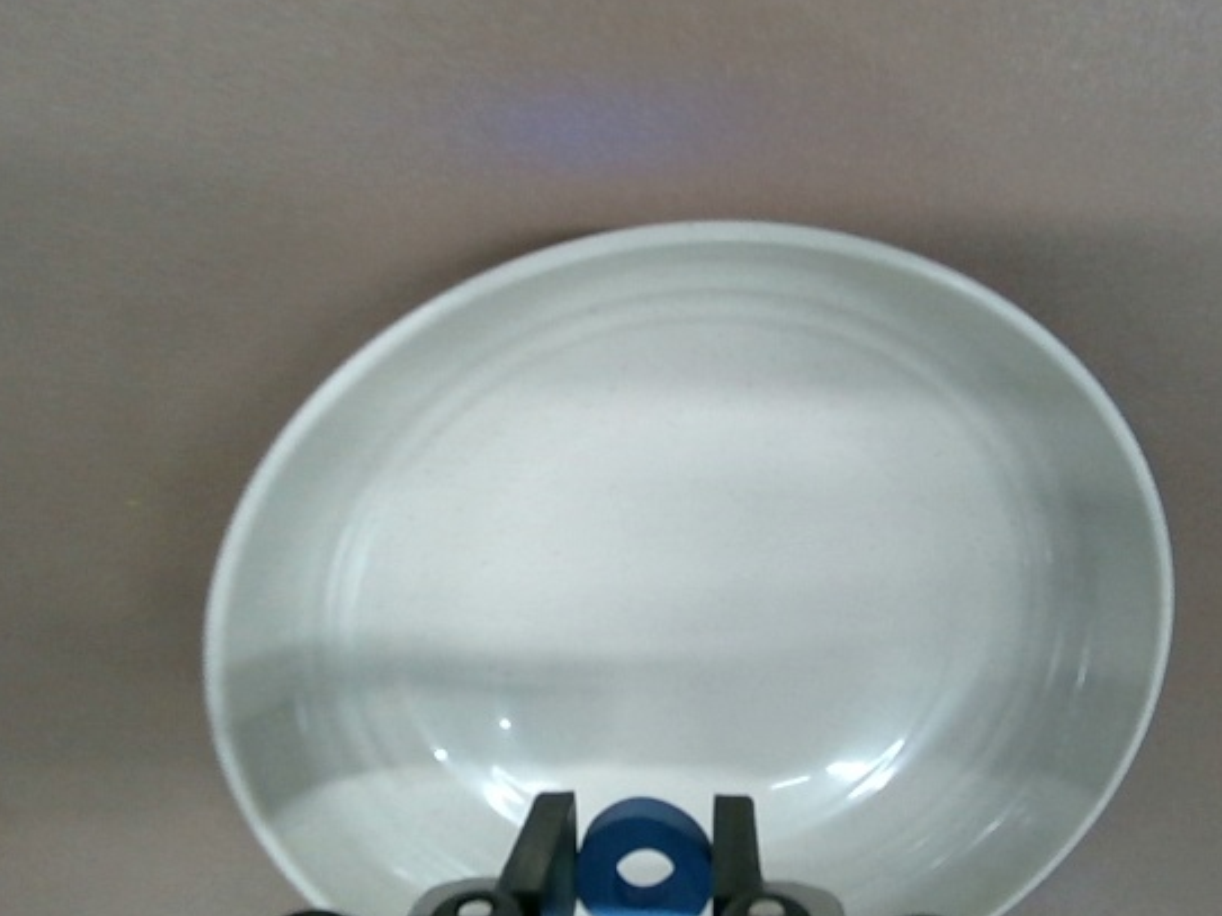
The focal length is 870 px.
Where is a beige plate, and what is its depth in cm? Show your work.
Location: (926, 417)
Endpoints: (215, 577), (1173, 582)
Size in pixels = √((1173 − 215)² + (582 − 577)²) = 958 px
Physical size ≈ 18.6 cm
Depth = focal length × physical size ÷ size in pixels = 870 × 18.6 ÷ 958 = 16.9 cm
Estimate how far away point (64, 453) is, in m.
0.170
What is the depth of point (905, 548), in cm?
19.3
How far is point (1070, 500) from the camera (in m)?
0.182
